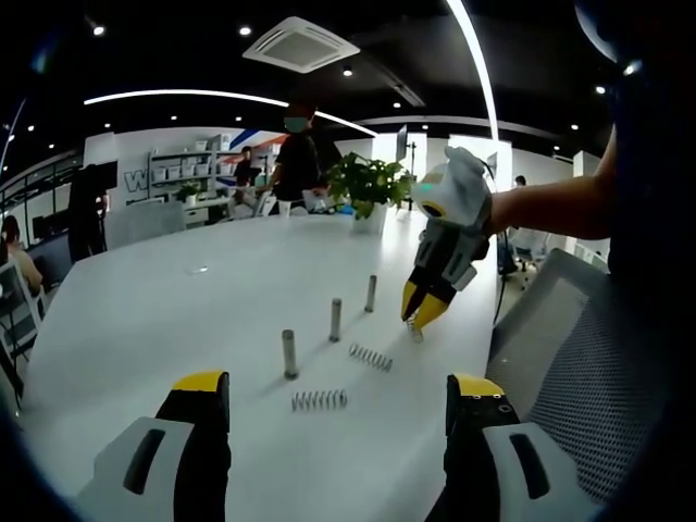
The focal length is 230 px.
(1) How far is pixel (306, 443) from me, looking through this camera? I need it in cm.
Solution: 15.0 cm
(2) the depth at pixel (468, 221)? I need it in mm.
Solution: 204 mm
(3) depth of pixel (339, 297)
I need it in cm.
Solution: 40.4 cm
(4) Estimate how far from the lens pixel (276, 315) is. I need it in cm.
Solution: 33.4 cm
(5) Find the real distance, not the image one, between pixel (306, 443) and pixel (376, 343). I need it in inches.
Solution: 6.4 in
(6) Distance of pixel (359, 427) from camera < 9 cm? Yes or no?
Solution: no
